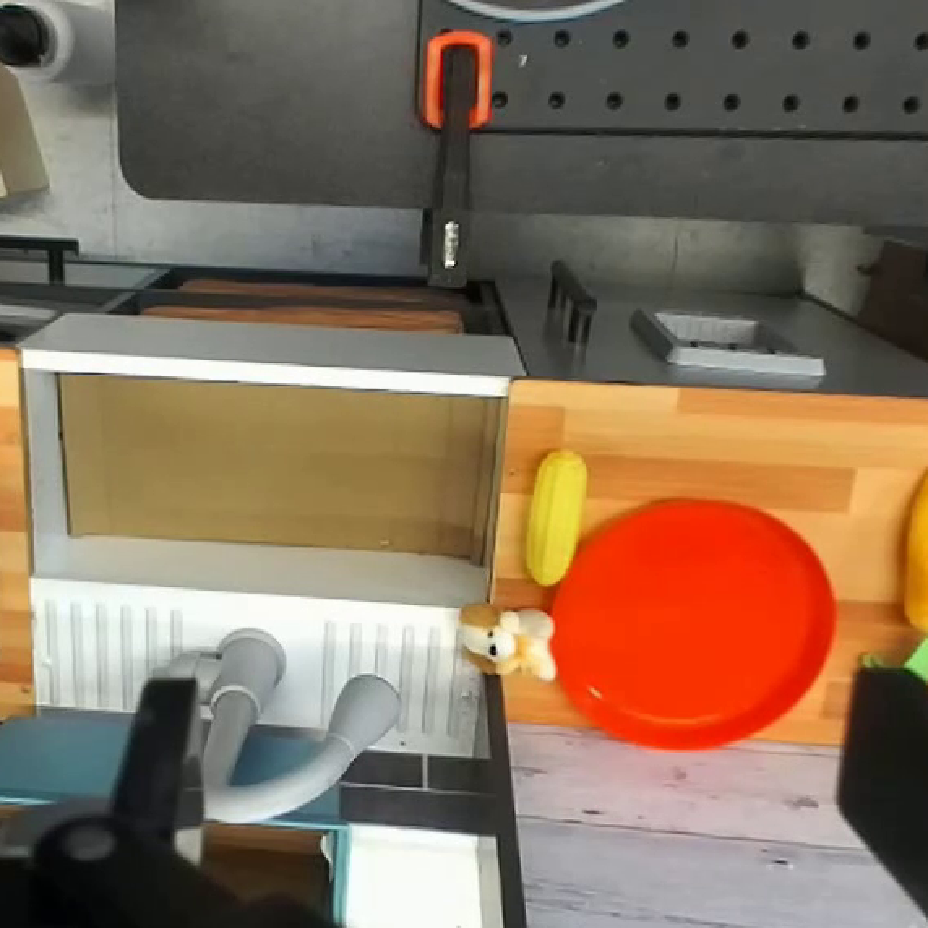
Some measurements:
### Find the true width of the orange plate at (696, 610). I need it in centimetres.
roughly 17.5 cm

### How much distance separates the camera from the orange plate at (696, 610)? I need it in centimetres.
roughly 78.9 cm

